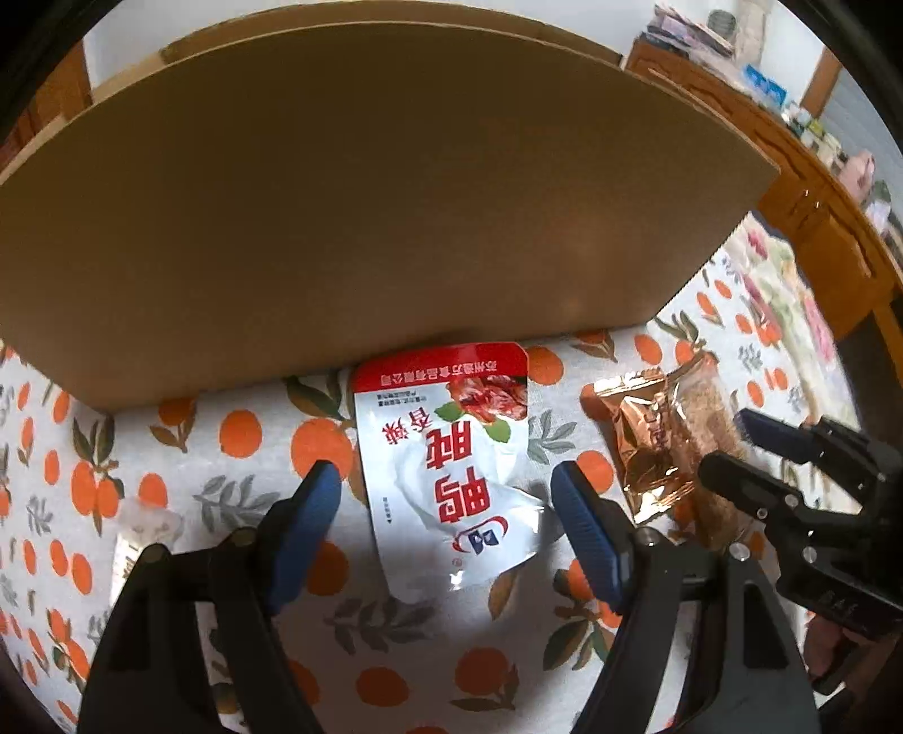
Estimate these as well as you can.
Query: Which side of the photo is the cardboard box at (315, 197) on, right or left?
Result: left
Query: Which side of centre would the cardboard box at (315, 197) appear on in a copy of this photo wrongly mirrored left-to-right twice, left or right?
Result: left
